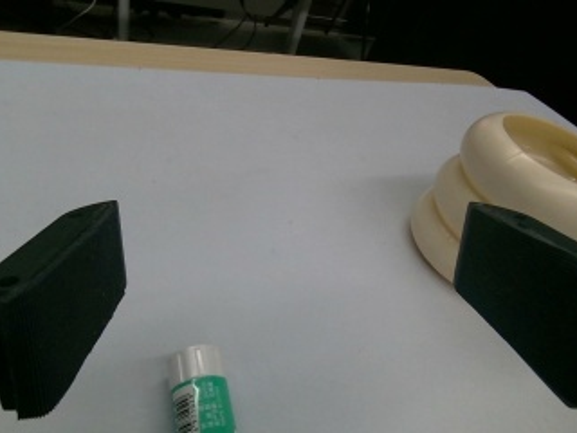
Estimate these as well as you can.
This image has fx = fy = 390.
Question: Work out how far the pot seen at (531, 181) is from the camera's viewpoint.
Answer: Estimated at 219 mm.

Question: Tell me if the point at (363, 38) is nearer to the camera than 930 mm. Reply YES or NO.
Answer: NO.

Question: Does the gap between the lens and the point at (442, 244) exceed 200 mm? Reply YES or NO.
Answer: YES.

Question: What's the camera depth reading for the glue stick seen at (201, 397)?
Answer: Its depth is about 155 mm.

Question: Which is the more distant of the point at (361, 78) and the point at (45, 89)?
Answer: Probably the point at (361, 78).

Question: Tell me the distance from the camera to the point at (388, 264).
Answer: Depth: 277 mm.

